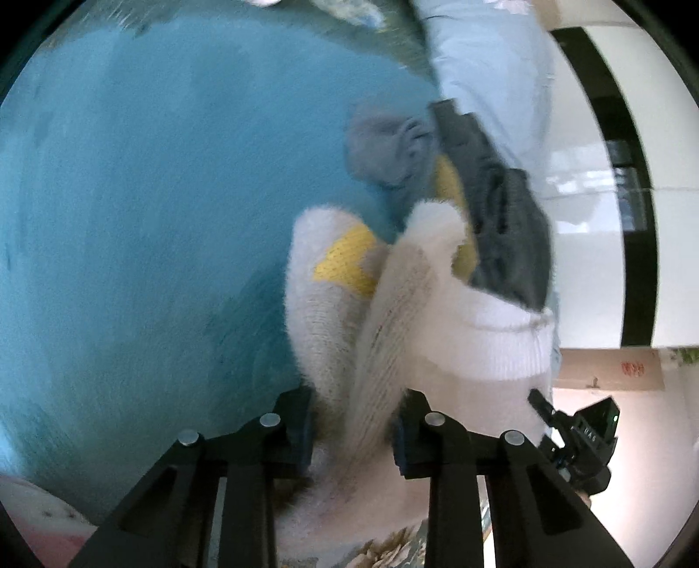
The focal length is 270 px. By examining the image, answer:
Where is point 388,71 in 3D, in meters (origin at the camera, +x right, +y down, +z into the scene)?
(0.066, -0.390, 0.329)

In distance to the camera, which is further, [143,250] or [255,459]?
[143,250]

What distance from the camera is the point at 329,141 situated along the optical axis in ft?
0.803

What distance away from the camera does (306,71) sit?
219 millimetres

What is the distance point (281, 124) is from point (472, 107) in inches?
23.46

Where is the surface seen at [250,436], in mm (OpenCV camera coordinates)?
(-30, 41, 72)

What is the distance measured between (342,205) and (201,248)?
5.63 inches

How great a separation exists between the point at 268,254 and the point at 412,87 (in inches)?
17.20

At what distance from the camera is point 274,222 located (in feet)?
0.672

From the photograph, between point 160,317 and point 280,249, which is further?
point 280,249

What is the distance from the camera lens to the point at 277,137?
202 mm

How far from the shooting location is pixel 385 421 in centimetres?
9.2

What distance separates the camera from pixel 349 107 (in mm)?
265

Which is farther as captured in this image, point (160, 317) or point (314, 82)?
point (314, 82)

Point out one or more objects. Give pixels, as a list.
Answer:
- fluffy white sweater (393, 315)
- teal blanket (153, 219)

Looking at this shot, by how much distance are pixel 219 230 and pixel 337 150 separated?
0.156 metres

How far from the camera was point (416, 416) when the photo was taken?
0.087 m

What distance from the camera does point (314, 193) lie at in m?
0.232
